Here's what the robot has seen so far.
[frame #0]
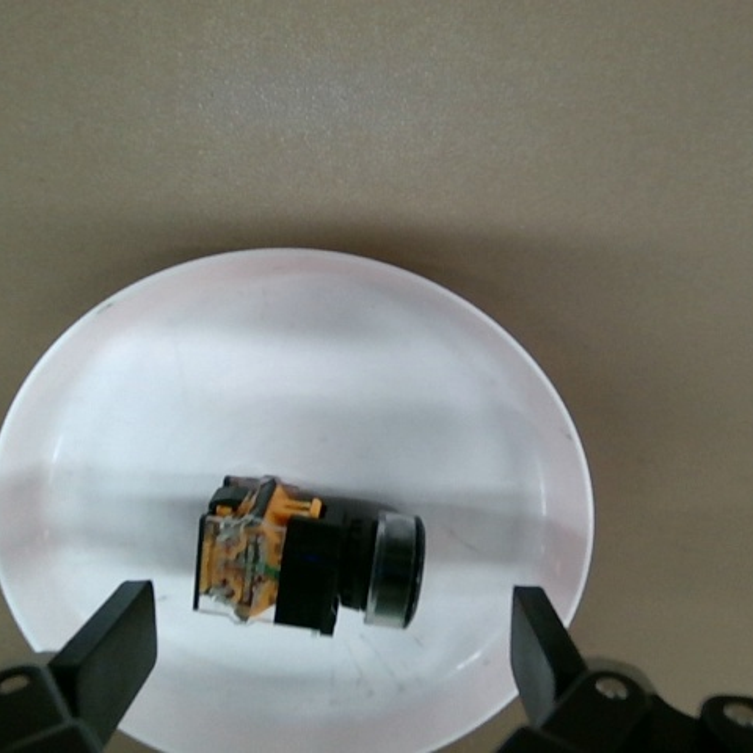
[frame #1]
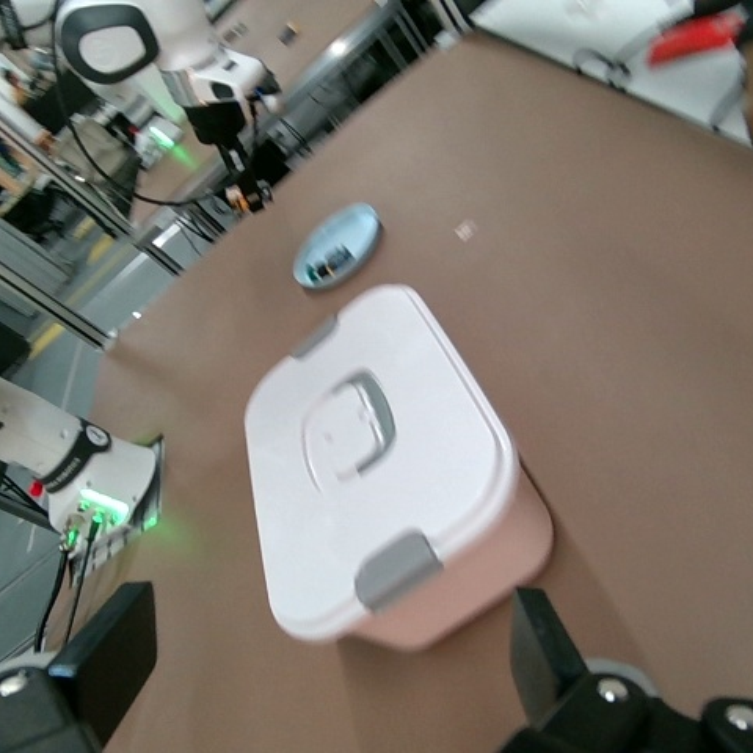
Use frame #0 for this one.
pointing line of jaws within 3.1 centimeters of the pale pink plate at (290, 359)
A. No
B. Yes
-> A.
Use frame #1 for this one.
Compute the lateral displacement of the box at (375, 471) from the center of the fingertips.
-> Right 1.1 centimeters
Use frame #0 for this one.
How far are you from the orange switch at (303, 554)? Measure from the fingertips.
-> 1.9 centimeters
